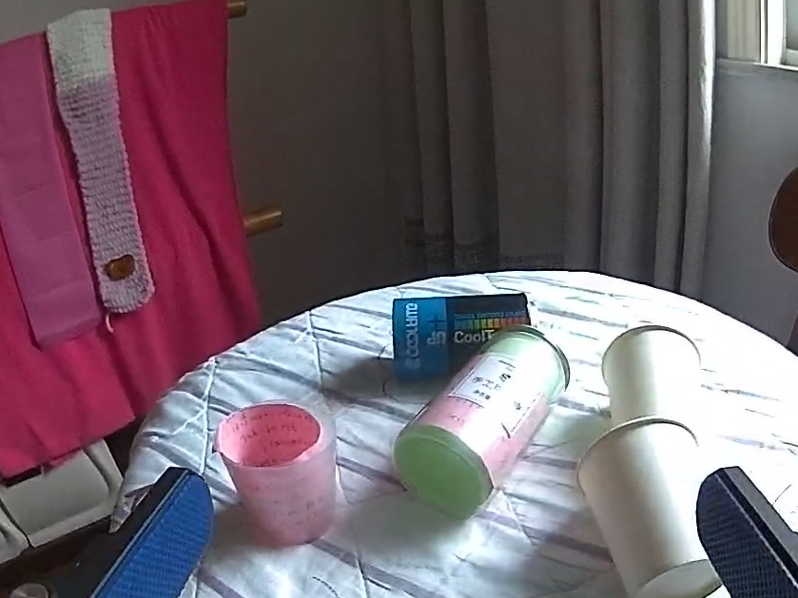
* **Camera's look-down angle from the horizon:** 26°
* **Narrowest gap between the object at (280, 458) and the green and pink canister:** 0.036 metres
